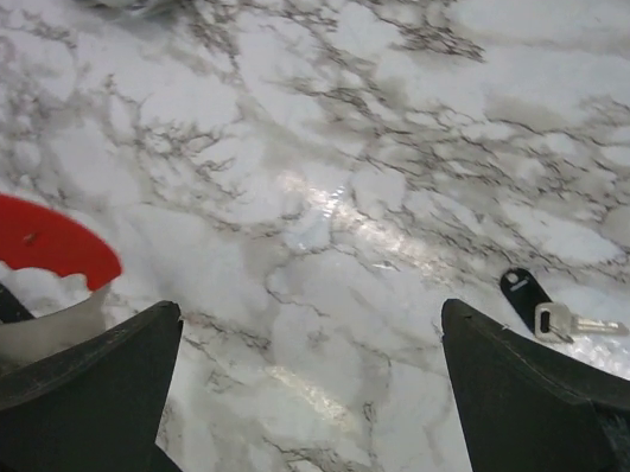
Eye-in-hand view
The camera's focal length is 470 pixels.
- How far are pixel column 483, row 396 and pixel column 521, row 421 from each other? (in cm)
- around 2.1 cm
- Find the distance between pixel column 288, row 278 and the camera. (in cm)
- around 34.9 cm
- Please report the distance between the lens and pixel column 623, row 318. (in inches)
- around 10.8 in
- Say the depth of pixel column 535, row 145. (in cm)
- around 31.4 cm
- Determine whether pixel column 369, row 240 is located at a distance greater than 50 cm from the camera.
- no
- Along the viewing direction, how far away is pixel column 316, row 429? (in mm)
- around 318 mm
